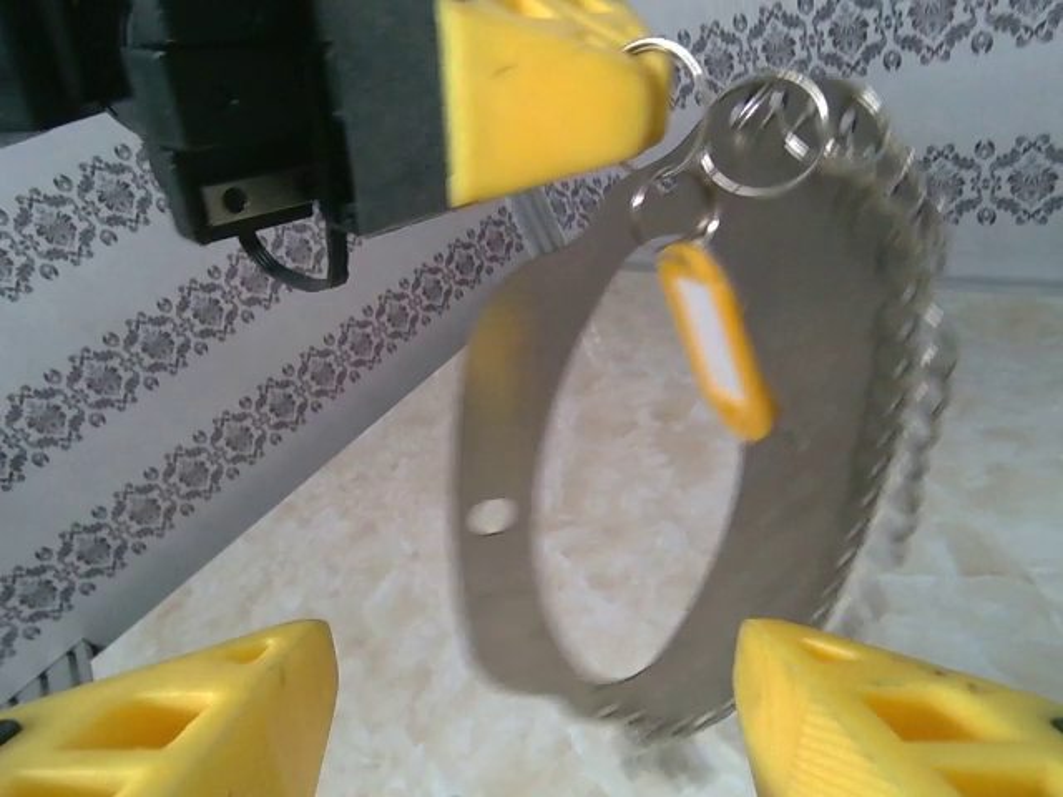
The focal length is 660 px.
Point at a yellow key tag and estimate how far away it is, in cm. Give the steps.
Position in the image: (706, 311)
Edge pixels: (682, 242), (753, 441)
Size in the image = √((753 − 682)² + (441 − 242)²) = 211 px
Real size ≈ 4.3 cm
Distance = focal length × real size ÷ size in the image = 660 × 4.3 ÷ 211 = 13.5 cm
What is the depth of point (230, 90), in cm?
13.6
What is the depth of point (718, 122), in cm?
11.6
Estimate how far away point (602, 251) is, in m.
0.12
